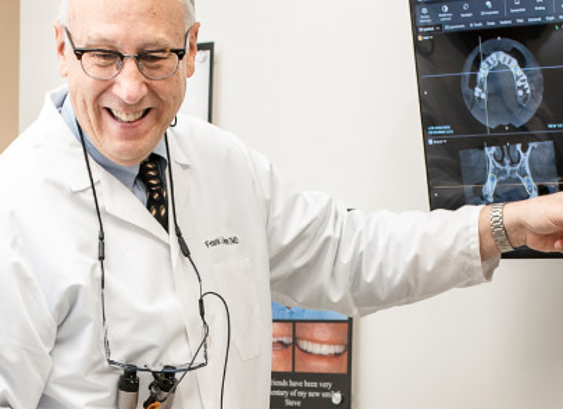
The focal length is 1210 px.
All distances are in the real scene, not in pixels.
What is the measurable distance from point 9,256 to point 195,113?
1164 millimetres

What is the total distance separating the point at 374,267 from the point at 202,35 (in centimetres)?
99

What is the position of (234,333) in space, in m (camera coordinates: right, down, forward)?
(-0.08, 0.22, 2.06)

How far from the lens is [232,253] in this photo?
2115 mm

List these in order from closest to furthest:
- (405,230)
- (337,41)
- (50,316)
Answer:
(50,316)
(405,230)
(337,41)

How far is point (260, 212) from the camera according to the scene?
2.22 metres

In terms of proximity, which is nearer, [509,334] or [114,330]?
[114,330]

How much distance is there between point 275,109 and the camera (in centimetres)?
287

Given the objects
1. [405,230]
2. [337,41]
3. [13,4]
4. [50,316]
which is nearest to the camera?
[50,316]

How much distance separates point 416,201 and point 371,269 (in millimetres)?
470

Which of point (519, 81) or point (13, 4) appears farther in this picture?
point (13, 4)

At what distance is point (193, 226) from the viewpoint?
6.81ft

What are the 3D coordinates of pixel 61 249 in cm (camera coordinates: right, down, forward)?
(-35, 7, 192)

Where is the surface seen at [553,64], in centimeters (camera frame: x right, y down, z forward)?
(50, -25, 222)

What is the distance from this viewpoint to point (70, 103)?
6.80ft

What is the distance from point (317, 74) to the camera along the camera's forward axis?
281 cm

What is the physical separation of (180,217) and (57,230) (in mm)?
222

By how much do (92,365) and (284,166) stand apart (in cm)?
106

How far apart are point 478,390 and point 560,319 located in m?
0.24

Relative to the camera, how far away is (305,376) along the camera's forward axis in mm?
2805

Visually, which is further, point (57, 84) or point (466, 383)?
point (57, 84)

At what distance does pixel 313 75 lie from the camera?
111 inches

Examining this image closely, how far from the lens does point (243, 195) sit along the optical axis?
2188 mm
